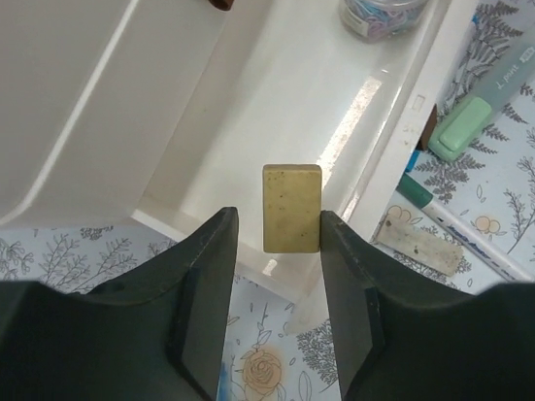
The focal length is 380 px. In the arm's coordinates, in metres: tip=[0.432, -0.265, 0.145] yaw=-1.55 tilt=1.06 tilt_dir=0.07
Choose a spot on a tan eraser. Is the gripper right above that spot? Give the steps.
Tan eraser: pixel (291, 186)
Where the gripper would land: (277, 217)
Gap right in the picture ≈ 0.006 m
Gap up in the picture ≈ 0.011 m
Picture right, in the arm's axes = (cos(yaw), sin(yaw)) = (cos(-1.55), sin(-1.55)) = (0.021, -1.000)
Picture up, in the arm's axes = (-sin(yaw), cos(yaw)) = (1.000, 0.021)
Move = gap right × picture right + gap up × picture up = 0.006 × (0.021, -1.000) + 0.011 × (1.000, 0.021) = (0.011, -0.006) m
New position = tip + move = (0.432, -0.265) + (0.011, -0.006) = (0.443, -0.271) m
Length of the move = √(0.011² + (-0.006)²) = 0.013 m
Lined up (within 0.02 m)? 0.013 < 0.02, so yes
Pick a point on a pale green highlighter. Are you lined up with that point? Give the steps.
Pale green highlighter: pixel (531, 50)
Where the gripper would land: (277, 217)
Gap right in the picture ≈ 0.166 m
Gap up in the picture ≈ 0.120 m
Picture right, in the arm's axes = (cos(yaw), sin(yaw)) = (cos(-1.55), sin(-1.55)) = (0.021, -1.000)
Picture up, in the arm's axes = (-sin(yaw), cos(yaw)) = (1.000, 0.021)
Move = gap right × picture right + gap up × picture up = 0.166 × (0.021, -1.000) + 0.120 × (1.000, 0.021) = (0.123, -0.163) m
New position = tip + move = (0.432, -0.265) + (0.123, -0.163) = (0.555, -0.428) m
Length of the move = √(0.123² + (-0.163)²) = 0.204 m
Lined up (within 0.02 m)? 0.204 ≥ 0.02, so no
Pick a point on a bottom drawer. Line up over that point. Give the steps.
Bottom drawer: pixel (291, 90)
Where the gripper would land: (277, 217)
Gap right in the picture ≈ 0.000 m
Gap up in the picture ≈ 0.097 m
Picture right, in the arm's axes = (cos(yaw), sin(yaw)) = (cos(-1.55), sin(-1.55)) = (0.021, -1.000)
Picture up, in the arm's axes = (-sin(yaw), cos(yaw)) = (1.000, 0.021)
Move = gap right × picture right + gap up × picture up = 0.000 × (0.021, -1.000) + 0.097 × (1.000, 0.021) = (0.097, 0.002) m
New position = tip + move = (0.432, -0.265) + (0.097, 0.002) = (0.529, -0.263) m
Length of the move = √(0.097² + 0.002²) = 0.097 m
Lined up before moving (within 0.02 m)? 0.097 ≥ 0.02, so no
